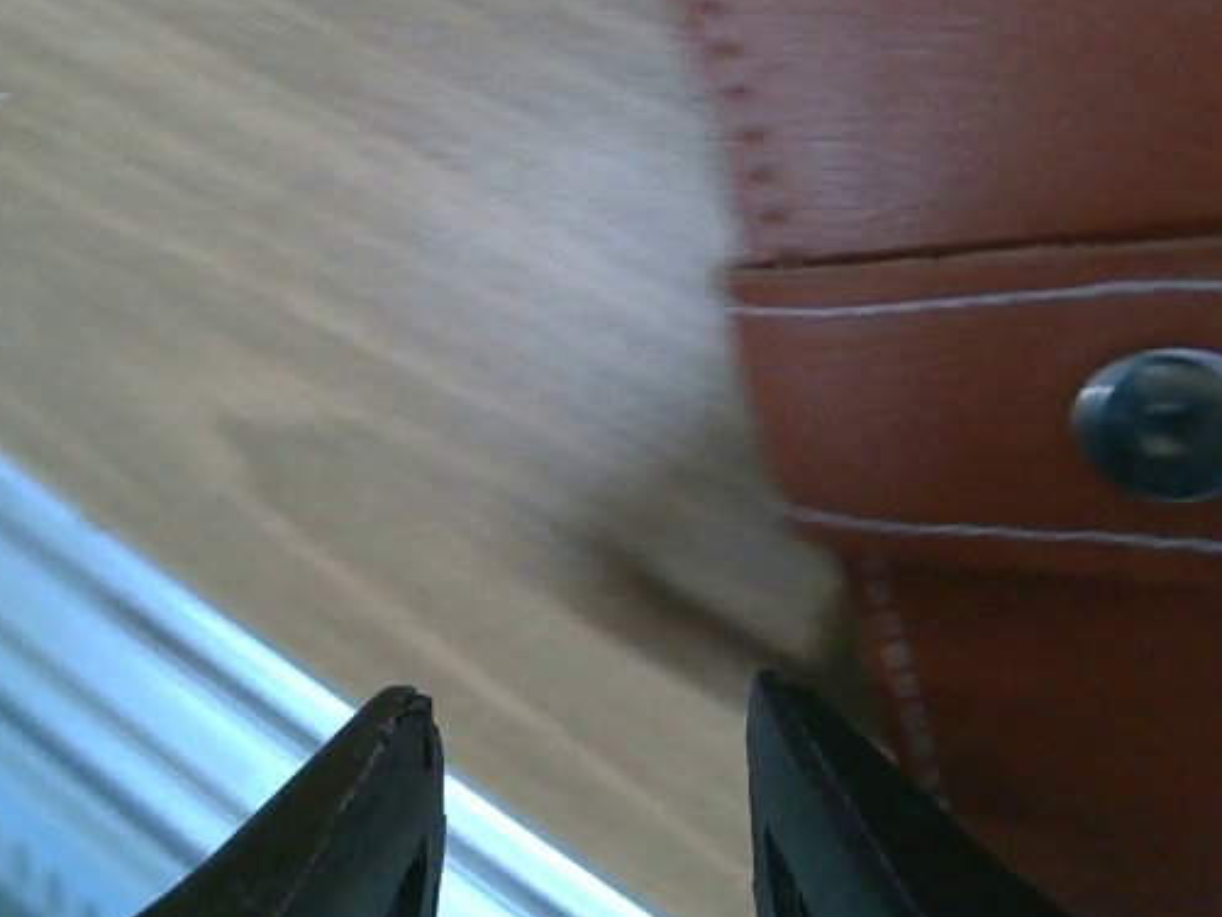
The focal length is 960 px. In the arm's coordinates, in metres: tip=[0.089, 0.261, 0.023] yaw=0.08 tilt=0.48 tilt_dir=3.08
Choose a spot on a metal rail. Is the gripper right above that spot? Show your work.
Metal rail: pixel (28, 603)
Spot straight below the gripper: (662, 645)
Error right in the image ≈ -0.125 m
Error up in the image ≈ -0.031 m (measured parallel to the ground, though from here the point appears above the landing spot)
Image right, in the arm's axes = (cos(yaw), sin(yaw)) = (cos(0.08), sin(0.08)) = (0.997, 0.080)
Image up, in the arm's axes = (-sin(yaw), cos(yaw)) = (-0.080, 0.997)
Move = error right * image right + error up * image up = -0.125 * (0.997, 0.080) + (-0.031) * (-0.080, 0.997) = (-0.122, -0.041) m
Target = tip + move = (0.089, 0.261) + (-0.122, -0.041) = (-0.033, 0.220) m
Length of the move = sqrt((-0.122)^2 + (-0.041)^2) = 0.129 m
Lined up (within 0.02 m)? 0.129 >= 0.02, so no
